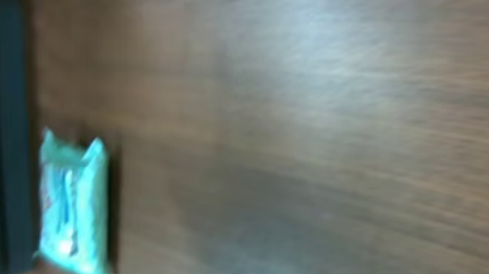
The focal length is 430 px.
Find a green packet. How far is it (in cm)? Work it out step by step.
Position in the image: (72, 166)
Opposite edges: (72, 271), (74, 145)
Size in pixels = √((74 − 72)² + (271 − 145)²) = 126 px
Actual size ≈ 11.1 cm
Distance = focal length × actual size / size in pixels = 430 × 11.1 / 126 = 37.9 cm
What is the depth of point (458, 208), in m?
0.199
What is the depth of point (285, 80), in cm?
24.9
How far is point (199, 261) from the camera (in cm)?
31.0
